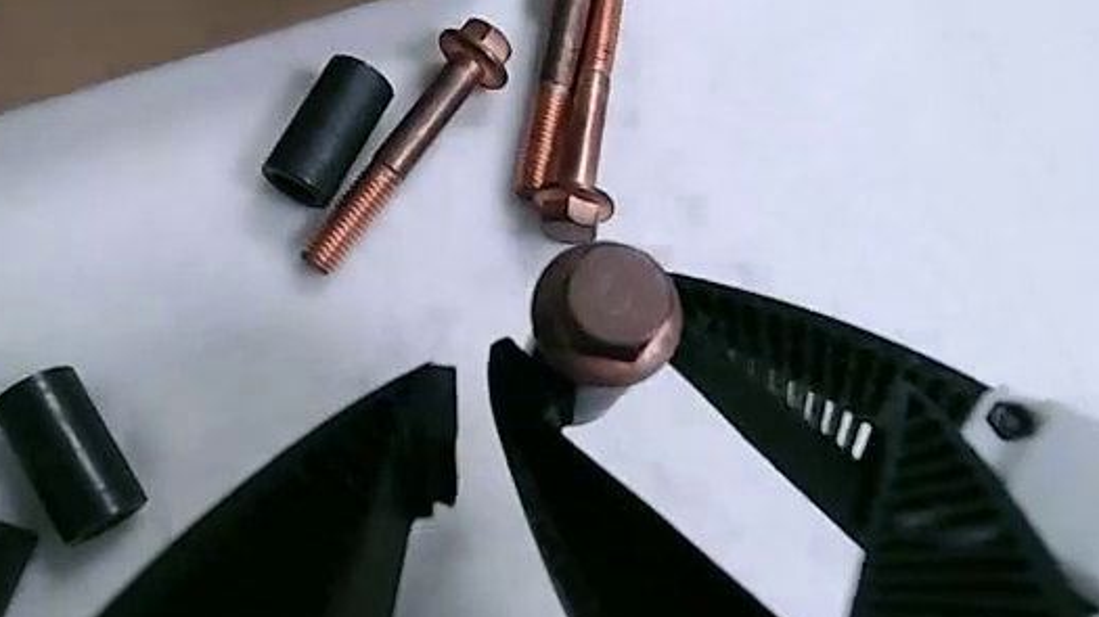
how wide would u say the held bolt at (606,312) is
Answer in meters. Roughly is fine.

Approximately 0.02 meters.

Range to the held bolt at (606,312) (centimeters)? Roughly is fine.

Roughly 12 centimeters.

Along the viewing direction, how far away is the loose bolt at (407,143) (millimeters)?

Roughly 229 millimeters from the viewpoint.

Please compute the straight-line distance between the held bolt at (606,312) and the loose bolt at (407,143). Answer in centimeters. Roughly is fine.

About 12 centimeters, straight-line.

